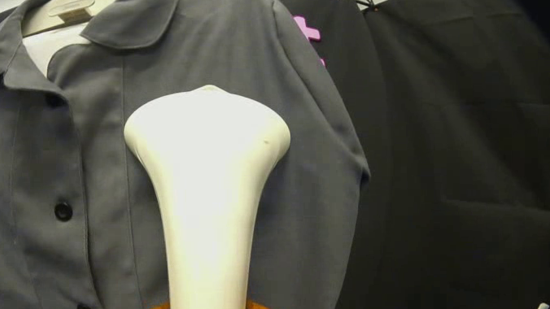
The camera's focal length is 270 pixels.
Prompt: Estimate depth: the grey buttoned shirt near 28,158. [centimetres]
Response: 13.5 centimetres

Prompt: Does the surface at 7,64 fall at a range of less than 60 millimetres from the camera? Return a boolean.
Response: false

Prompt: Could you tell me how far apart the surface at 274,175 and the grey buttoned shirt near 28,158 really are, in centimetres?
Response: 18.9 centimetres

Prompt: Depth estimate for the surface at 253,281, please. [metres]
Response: 0.176 metres

